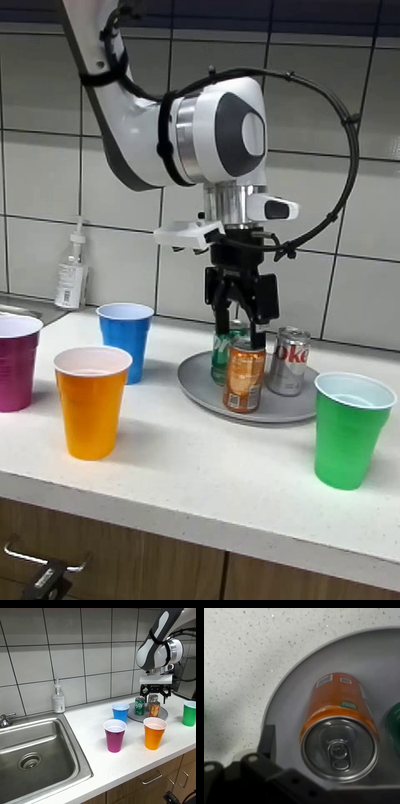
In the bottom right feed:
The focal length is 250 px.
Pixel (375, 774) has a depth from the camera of 11.6 inches.
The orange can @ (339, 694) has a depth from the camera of 7.6 inches.
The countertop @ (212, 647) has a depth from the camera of 10.0 inches.
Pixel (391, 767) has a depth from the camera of 11.4 inches.
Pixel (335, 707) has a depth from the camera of 6.7 inches.
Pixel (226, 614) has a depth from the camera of 9.5 inches.
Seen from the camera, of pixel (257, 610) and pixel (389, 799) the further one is pixel (257, 610).
